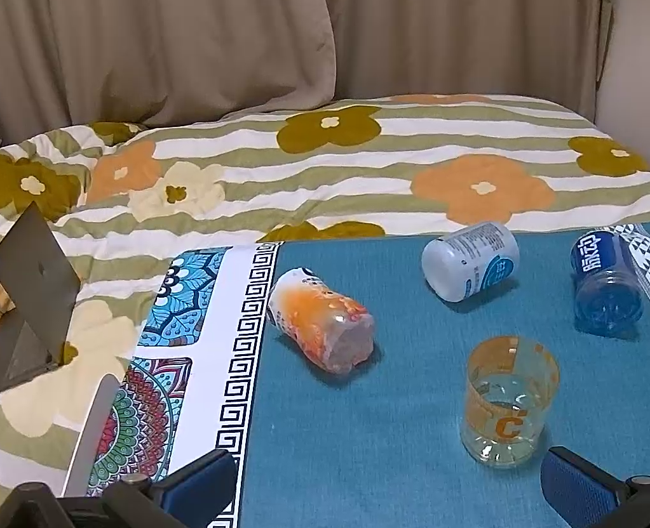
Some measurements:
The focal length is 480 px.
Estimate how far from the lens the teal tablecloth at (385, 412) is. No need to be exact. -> 0.35 meters
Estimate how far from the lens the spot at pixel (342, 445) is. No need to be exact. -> 0.33 meters
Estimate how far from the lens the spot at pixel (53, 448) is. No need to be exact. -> 0.59 meters
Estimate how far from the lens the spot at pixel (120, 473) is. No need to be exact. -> 0.33 meters
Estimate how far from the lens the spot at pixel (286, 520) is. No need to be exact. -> 0.29 meters
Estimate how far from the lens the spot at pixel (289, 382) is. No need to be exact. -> 0.39 meters
